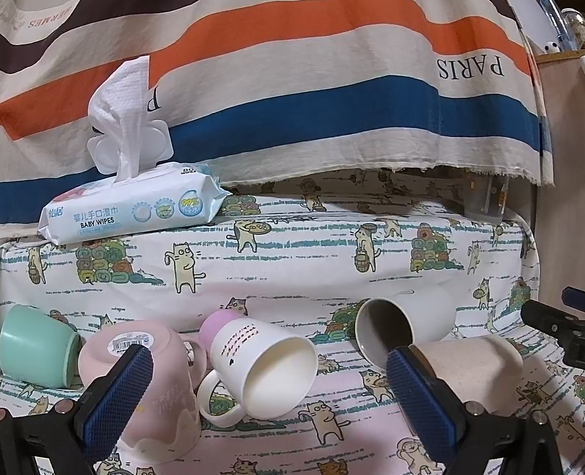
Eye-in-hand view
The distance between the camera and the surface at column 237, row 282 comes out to 27.6 centimetres.
For the surface at column 284, row 445 versus the surface at column 242, row 155, the deeper object is the surface at column 242, row 155.
Looking at the surface at column 506, row 248 and the surface at column 178, row 462, the one further back is the surface at column 506, row 248.
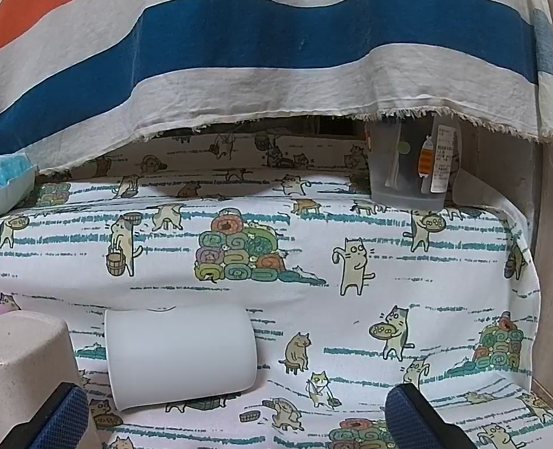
The distance between the camera and the surface at column 173, row 158 comes out to 44.4 centimetres.
For the surface at column 9, row 335 versus the surface at column 103, row 385, the deeper object is the surface at column 103, row 385.
Looking at the surface at column 500, row 426 and the surface at column 412, row 445, the one further back is the surface at column 500, row 426.
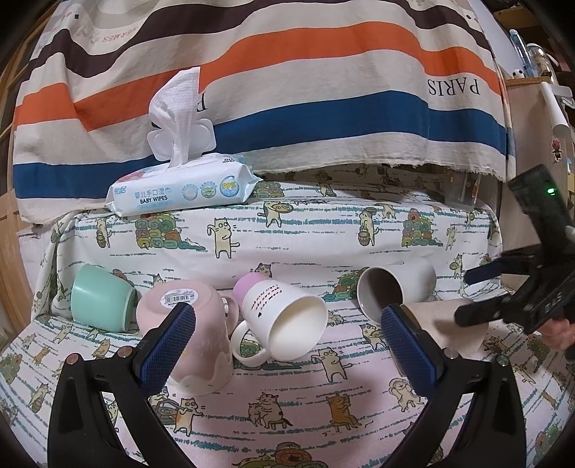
The distance between the camera and the surface at column 140, row 146 comes out to 29.0 centimetres.
Looking at the surface at column 171, row 151 and the surface at column 408, row 289, the one further back is the surface at column 171, row 151.
